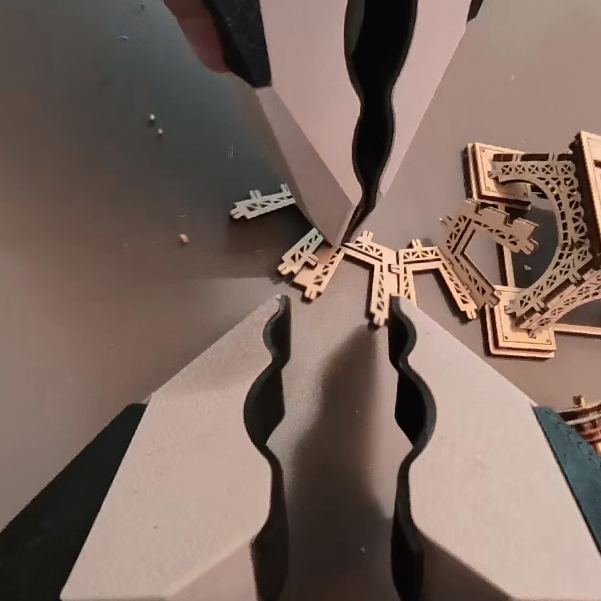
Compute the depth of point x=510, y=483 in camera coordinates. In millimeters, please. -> 73 millimeters
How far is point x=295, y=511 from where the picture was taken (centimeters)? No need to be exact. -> 14 centimeters
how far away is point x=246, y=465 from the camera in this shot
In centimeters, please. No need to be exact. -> 8 centimeters
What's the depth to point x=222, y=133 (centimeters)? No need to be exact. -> 18 centimeters
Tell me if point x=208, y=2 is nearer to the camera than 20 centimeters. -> yes
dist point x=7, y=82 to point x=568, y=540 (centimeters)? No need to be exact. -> 18 centimeters
